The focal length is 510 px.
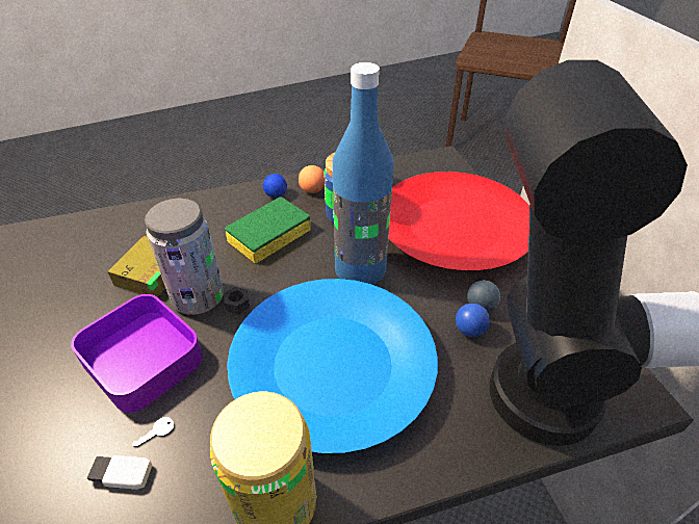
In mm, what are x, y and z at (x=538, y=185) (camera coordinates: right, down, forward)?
(123, -50, 336)

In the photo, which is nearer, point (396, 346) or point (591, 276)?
point (591, 276)

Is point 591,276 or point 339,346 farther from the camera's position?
point 339,346

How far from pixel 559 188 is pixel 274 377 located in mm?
405

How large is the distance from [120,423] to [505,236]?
594mm

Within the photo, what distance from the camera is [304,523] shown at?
479 millimetres

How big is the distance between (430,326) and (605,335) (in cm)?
24.7

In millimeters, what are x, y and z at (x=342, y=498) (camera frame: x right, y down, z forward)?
(-7, 240, 516)

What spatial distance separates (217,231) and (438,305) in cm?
37.0

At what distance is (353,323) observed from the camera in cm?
67.5

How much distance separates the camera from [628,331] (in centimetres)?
49.3

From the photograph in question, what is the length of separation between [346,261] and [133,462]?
35.2 centimetres

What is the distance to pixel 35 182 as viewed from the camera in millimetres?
2345

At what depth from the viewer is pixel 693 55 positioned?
70.9 cm

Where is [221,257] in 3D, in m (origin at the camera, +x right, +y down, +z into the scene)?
(-0.196, -0.007, 0.773)

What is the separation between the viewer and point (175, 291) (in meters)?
0.654

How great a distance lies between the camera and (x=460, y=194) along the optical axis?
87.7 centimetres

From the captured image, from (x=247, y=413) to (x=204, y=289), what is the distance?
0.901 feet

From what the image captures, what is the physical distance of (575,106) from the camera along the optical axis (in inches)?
13.29

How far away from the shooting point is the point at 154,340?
2.149ft
